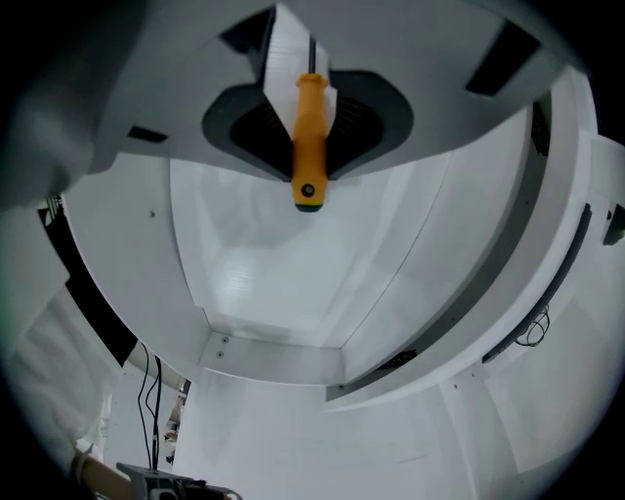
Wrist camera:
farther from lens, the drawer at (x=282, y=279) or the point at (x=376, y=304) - The point at (x=376, y=304).
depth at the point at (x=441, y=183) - 127 millimetres.
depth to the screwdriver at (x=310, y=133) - 89 millimetres.
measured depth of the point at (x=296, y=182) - 97 millimetres.
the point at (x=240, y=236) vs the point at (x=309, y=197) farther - The point at (x=240, y=236).
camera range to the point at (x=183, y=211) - 116 millimetres.
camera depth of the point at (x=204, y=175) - 103 millimetres.
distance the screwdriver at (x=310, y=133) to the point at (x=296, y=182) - 38 millimetres.
